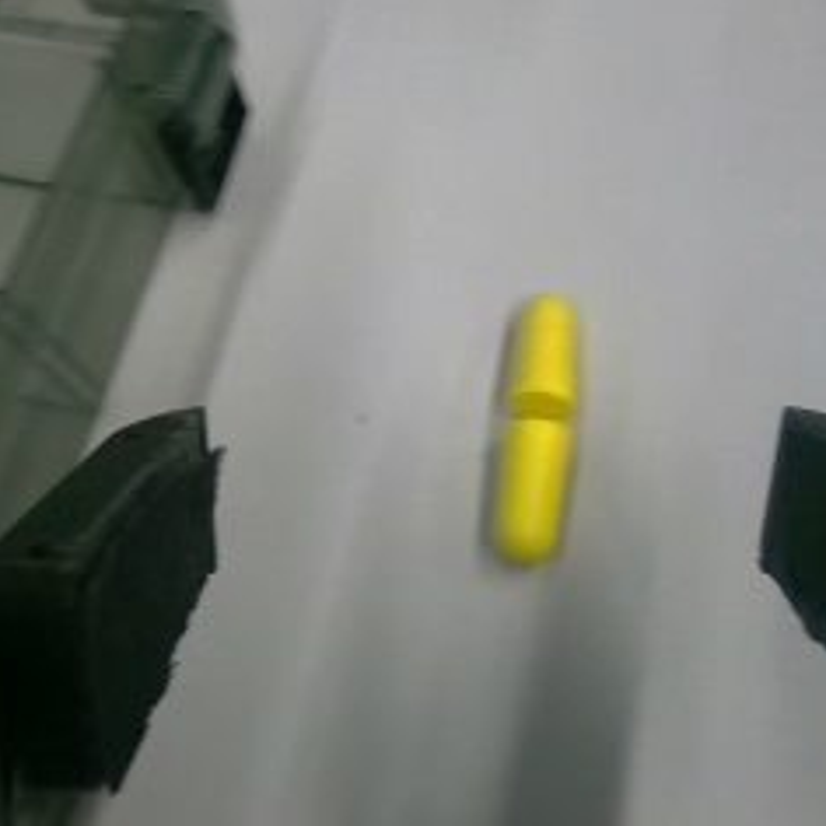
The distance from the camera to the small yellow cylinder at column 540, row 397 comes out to 13.9 cm.
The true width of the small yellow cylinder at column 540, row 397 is 1.0 cm.
